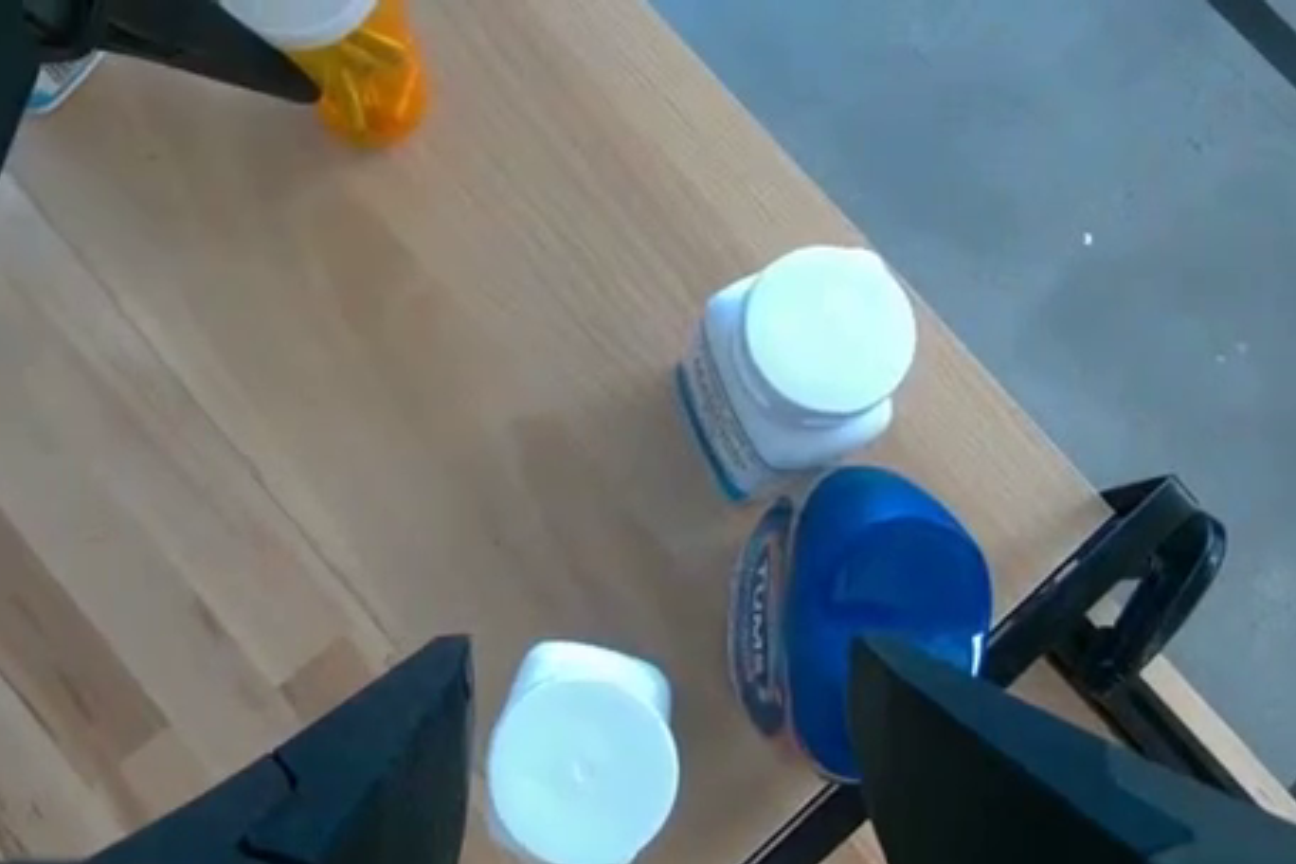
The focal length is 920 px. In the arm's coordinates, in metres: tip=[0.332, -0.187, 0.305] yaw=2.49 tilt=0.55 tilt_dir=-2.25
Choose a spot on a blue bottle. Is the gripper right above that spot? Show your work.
Blue bottle: at (862, 564)
Where the gripper would land: (629, 679)
Offset right in the image ≈ 0.048 m
Offset up in the image ≈ 0.023 m
Image right, in the arm's axes = (cos(yaw), sin(yaw)) = (cos(2.49), sin(2.49)) = (-0.795, 0.606)
Image up, in the arm's axes = (-sin(yaw), cos(yaw)) = (-0.606, -0.795)
Move = offset right * image right + offset up * image up = 0.048 * (-0.795, 0.606) + 0.023 * (-0.606, -0.795) = (-0.052, 0.011) m
Goal = tip + move = (0.332, -0.187) + (-0.052, 0.011) = (0.280, -0.176) m
Distance to move = sqrt((-0.052)^2 + 0.011^2) = 0.053 m
Lined up (within 0.02 m)? 0.053 >= 0.02, so no
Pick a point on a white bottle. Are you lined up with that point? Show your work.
White bottle: at (791, 370)
Where the gripper would land: (629, 679)
Offset right in the image ≈ 0.036 m
Offset up in the image ≈ 0.066 m
Image right, in the arm's axes = (cos(yaw), sin(yaw)) = (cos(2.49), sin(2.49)) = (-0.795, 0.606)
Image up, in the arm's axes = (-sin(yaw), cos(yaw)) = (-0.606, -0.795)
Move = offset right * image right + offset up * image up = 0.036 * (-0.795, 0.606) + 0.066 * (-0.606, -0.795) = (-0.069, -0.031) m
Goal = tip + move = (0.332, -0.187) + (-0.069, -0.031) = (0.263, -0.218) m
Distance to move = sqrt((-0.069)^2 + (-0.031)^2) = 0.076 m
Lined up (within 0.02 m)? 0.076 >= 0.02, so no
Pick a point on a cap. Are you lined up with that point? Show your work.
Cap: at (831, 314)
Where the gripper would land: (629, 679)
Offset right in the image ≈ 0.045 m
Offset up in the image ≈ 0.080 m
Image right, in the arm's axes = (cos(yaw), sin(yaw)) = (cos(2.49), sin(2.49)) = (-0.795, 0.606)
Image up, in the arm's axes = (-sin(yaw), cos(yaw)) = (-0.606, -0.795)
Move = offset right * image right + offset up * image up = 0.045 * (-0.795, 0.606) + 0.080 * (-0.606, -0.795) = (-0.084, -0.036) m
Goal = tip + move = (0.332, -0.187) + (-0.084, -0.036) = (0.248, -0.223) m
Distance to move = sqrt((-0.084)^2 + (-0.036)^2) = 0.091 m
Lined up (within 0.02 m)? 0.091 >= 0.02, so no
